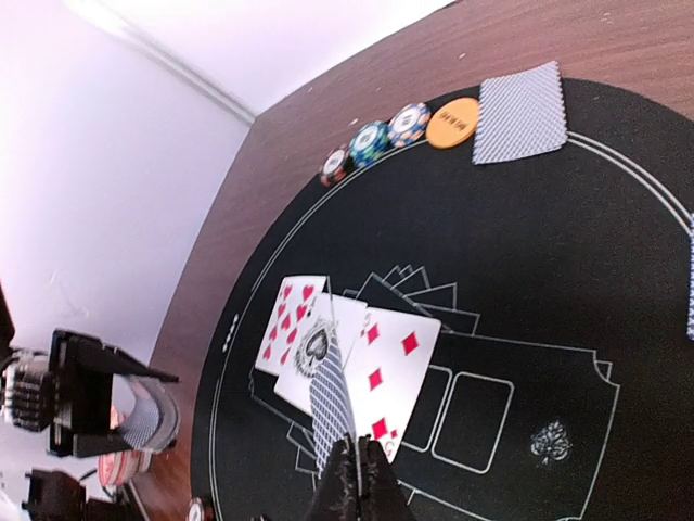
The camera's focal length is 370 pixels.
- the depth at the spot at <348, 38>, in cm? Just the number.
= 50.5
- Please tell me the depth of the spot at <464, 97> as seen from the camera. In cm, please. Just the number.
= 26.8
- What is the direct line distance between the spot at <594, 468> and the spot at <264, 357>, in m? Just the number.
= 0.258
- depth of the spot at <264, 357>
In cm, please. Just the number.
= 30.1
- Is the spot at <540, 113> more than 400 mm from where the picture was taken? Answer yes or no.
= no
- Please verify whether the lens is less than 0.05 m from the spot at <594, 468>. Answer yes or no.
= no
